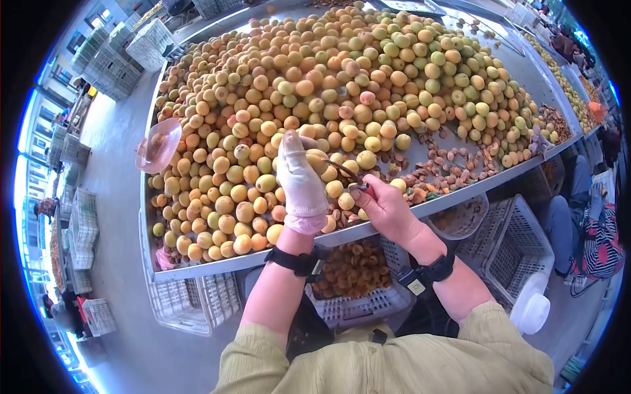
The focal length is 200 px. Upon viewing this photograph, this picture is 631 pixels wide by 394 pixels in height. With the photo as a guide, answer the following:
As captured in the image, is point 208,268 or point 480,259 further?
point 480,259

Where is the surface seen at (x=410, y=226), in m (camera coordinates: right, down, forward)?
(0.130, 0.041, 0.283)

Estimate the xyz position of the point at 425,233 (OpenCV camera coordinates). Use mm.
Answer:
(156, 53, 283)

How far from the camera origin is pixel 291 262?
28.0cm

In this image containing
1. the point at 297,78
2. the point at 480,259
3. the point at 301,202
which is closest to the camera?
the point at 301,202

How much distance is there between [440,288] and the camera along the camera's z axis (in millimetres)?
272

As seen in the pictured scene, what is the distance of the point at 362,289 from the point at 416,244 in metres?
0.529

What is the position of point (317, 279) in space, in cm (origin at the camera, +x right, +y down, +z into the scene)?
(-2.9, 33.4, 79.0)

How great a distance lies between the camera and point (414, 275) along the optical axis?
0.286m

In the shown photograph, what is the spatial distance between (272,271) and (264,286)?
0.085ft

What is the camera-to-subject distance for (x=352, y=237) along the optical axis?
0.367m

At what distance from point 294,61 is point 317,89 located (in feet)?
0.366

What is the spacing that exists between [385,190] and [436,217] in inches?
24.12

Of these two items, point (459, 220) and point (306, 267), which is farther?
point (459, 220)

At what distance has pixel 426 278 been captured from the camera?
28.7cm

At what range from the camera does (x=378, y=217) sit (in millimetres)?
284

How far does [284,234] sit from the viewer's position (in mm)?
287

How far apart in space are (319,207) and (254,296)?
165 millimetres

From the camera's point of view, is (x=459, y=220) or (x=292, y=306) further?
(x=459, y=220)

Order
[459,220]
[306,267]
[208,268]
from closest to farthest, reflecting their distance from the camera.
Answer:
[306,267], [208,268], [459,220]

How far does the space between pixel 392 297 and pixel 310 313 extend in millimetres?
359

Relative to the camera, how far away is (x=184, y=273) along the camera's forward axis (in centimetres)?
37.9

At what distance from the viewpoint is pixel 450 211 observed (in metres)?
0.753
